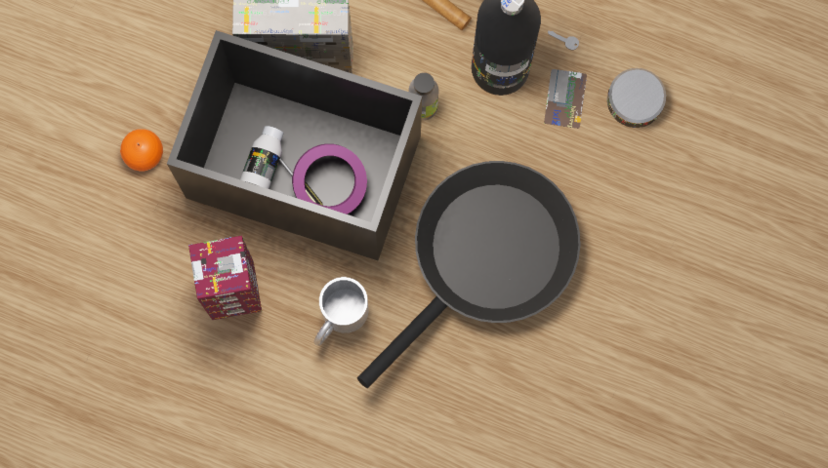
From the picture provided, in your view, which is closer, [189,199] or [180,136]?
[180,136]

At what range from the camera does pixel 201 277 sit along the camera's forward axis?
2.441 meters

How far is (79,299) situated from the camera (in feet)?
8.641

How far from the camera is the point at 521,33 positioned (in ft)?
8.039

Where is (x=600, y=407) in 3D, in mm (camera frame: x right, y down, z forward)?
(269, 251, 2607)

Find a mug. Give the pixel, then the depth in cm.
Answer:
[342,307], 262.9 cm

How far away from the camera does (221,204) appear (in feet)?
8.580

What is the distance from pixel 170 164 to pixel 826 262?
3.181ft

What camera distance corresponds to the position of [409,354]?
8.597 feet

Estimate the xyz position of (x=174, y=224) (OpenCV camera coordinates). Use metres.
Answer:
(-0.354, -0.014, 2.656)

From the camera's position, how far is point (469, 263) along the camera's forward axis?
264.3 centimetres

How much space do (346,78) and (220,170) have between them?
30.1 cm

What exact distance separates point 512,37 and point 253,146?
43.4cm

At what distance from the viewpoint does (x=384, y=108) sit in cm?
255.9

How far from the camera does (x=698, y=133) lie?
2.687 m

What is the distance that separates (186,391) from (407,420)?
0.323 m
